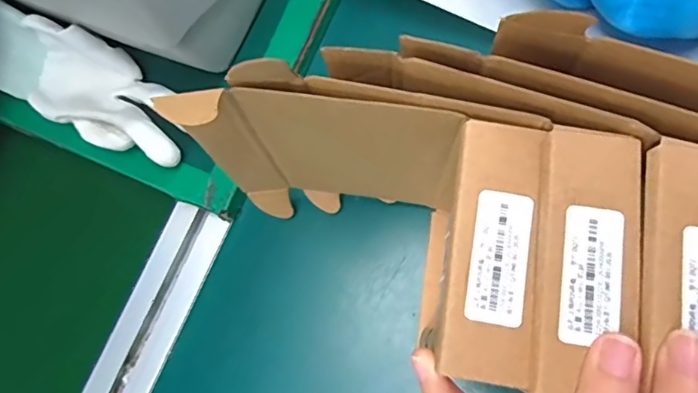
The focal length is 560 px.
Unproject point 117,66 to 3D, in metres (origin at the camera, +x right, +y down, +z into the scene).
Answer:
(-0.142, -0.080, 0.340)

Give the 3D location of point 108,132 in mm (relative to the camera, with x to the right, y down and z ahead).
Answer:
(-141, -37, 325)

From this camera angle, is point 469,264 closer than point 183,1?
Yes

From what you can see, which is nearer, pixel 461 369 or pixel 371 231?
pixel 461 369

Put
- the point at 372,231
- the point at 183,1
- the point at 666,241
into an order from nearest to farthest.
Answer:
1. the point at 666,241
2. the point at 183,1
3. the point at 372,231

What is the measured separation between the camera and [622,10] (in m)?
0.275

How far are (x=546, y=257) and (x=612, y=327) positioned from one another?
2.6cm

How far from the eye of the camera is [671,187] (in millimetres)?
157

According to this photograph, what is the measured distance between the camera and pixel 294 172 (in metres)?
0.306

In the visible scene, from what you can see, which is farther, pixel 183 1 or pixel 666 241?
pixel 183 1

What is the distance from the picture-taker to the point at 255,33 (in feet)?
1.137

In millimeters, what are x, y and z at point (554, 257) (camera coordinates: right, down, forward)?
(60, 18, 161)

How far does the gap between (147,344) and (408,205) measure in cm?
17.7

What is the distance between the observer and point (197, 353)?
12.61 inches

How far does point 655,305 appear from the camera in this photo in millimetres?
152

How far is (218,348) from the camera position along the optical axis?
32.0 centimetres

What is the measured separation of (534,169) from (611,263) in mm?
35

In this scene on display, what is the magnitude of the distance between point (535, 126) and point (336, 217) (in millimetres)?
161

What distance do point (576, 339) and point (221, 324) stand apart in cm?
22.1

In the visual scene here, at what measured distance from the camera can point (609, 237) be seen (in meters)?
0.161

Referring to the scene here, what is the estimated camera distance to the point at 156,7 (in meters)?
0.264

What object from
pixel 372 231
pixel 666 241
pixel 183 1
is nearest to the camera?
pixel 666 241

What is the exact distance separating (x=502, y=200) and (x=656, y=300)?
4.9 cm
